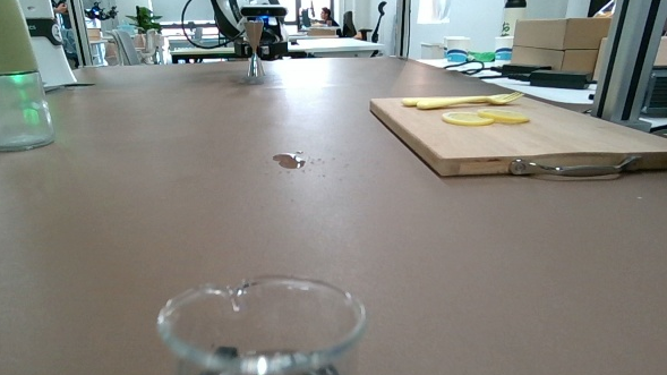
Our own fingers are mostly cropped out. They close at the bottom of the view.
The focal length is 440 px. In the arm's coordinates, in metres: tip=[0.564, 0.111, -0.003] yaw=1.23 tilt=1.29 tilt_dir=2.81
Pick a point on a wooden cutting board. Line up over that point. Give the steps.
Wooden cutting board: at (559, 137)
Spot straight below the gripper: (278, 369)
Error right in the image: about 0.262 m
Error up in the image: about 0.291 m
Image right, in the arm's axes = (cos(yaw), sin(yaw)) = (cos(1.23), sin(1.23)) = (0.334, 0.942)
Image up, in the arm's axes = (-sin(yaw), cos(yaw)) = (-0.942, 0.334)
Move = error right * image right + error up * image up = 0.262 * (0.334, 0.942) + 0.291 * (-0.942, 0.334) = (-0.187, 0.344) m
Target = tip + move = (0.564, 0.111) + (-0.187, 0.344) = (0.377, 0.455) m
Distance to move = sqrt((-0.187)^2 + 0.344^2) = 0.392 m
Lined up before the move (within 0.02 m)? 0.392 >= 0.02, so no
